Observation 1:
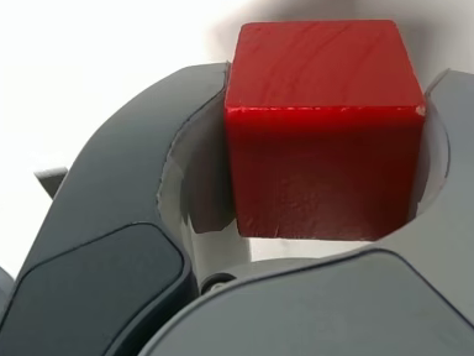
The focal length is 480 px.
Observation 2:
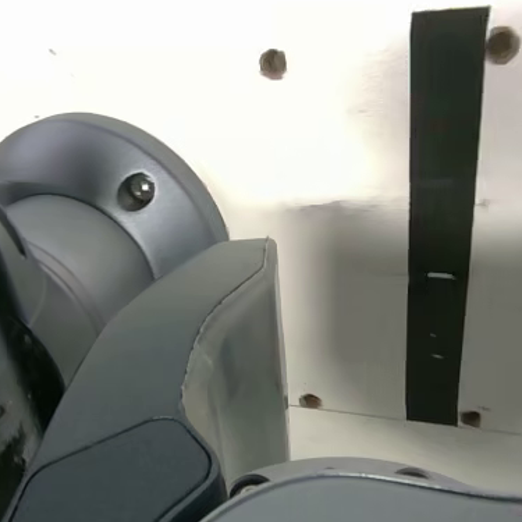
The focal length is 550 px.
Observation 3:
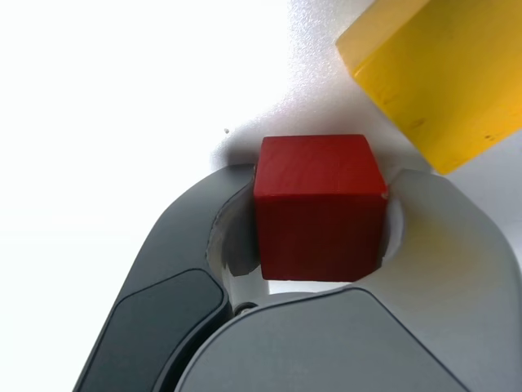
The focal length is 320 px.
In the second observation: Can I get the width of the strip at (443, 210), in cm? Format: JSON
{"estimate_cm": 1.9}
